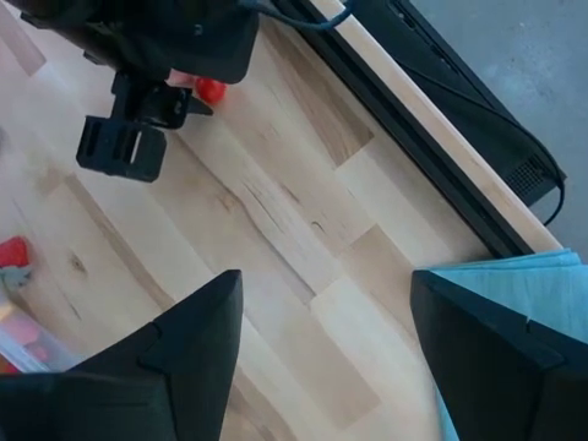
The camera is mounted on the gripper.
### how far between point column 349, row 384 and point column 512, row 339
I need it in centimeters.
27.6

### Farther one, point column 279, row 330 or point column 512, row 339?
point column 279, row 330

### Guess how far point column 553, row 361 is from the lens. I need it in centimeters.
6.1

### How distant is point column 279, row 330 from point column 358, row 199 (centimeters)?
12.5

